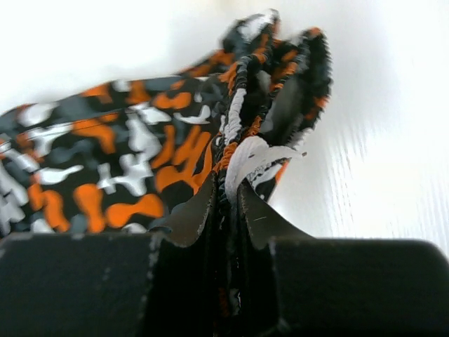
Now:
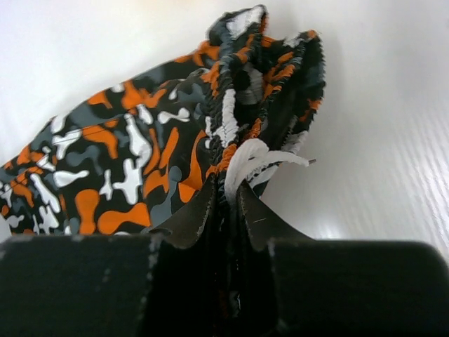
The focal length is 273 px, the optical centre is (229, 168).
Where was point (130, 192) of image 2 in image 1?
[134, 188]
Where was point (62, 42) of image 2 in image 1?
out of view
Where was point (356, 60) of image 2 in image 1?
[378, 106]
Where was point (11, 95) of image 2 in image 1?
out of view
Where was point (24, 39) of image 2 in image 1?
out of view
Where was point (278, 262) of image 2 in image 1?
on the gripper
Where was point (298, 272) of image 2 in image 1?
on the gripper
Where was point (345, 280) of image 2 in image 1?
on the gripper
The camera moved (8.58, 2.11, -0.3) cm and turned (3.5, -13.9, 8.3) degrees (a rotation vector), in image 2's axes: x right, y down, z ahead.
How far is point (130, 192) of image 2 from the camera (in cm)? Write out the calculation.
In image 1: (134, 188)
Lens distortion: small
Corrected for the turn = (134, 188) rotated by (-3.5, 13.9, -8.3) degrees = (208, 212)
Shift in x = 208 - 130 = 78 px
Pixels from centre = 208 - 229 = -21 px
Depth = (focal length · move right - pixels from centre · move ahead) / shift = (273 · 8.58 - (-21) · (-0.3)) / 78 = (2342.34 - 6.3) / 78 = 2336.04 / 78 = 29.9 cm
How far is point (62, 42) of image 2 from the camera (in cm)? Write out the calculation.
In image 1: out of view, so can't triangulate
Depth by eye ≈ 38.2 cm
